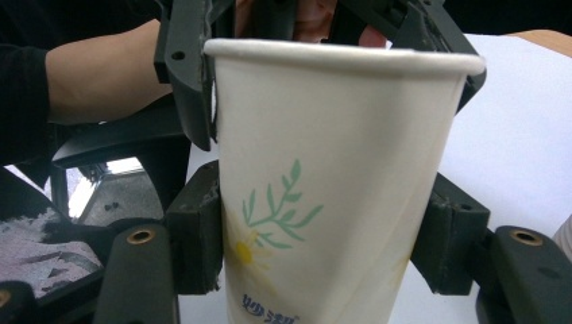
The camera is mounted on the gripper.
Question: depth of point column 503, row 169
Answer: I'd say 0.250 m.

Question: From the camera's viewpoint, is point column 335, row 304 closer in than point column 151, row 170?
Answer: yes

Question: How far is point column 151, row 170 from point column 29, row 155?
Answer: 0.164 m

